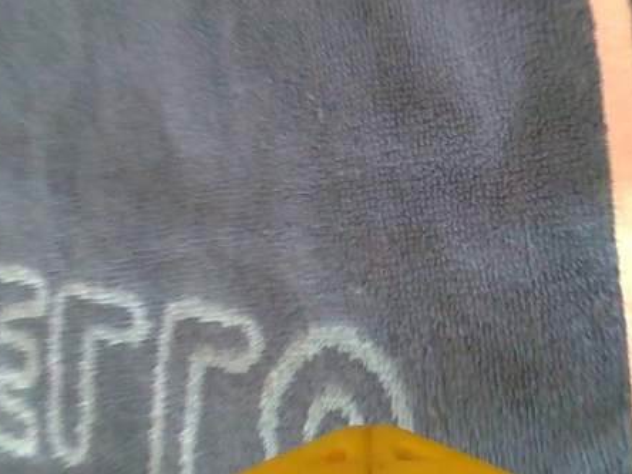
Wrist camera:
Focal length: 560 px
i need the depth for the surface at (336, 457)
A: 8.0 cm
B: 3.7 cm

A

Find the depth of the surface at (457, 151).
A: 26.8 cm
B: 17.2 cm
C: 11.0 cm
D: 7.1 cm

C

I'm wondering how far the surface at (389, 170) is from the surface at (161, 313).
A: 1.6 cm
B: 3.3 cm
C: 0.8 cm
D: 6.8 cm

D

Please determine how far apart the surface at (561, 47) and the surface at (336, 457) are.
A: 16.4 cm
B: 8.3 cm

B

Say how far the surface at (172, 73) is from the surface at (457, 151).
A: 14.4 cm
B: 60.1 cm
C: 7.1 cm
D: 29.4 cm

C

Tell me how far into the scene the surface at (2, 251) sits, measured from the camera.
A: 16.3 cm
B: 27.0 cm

A

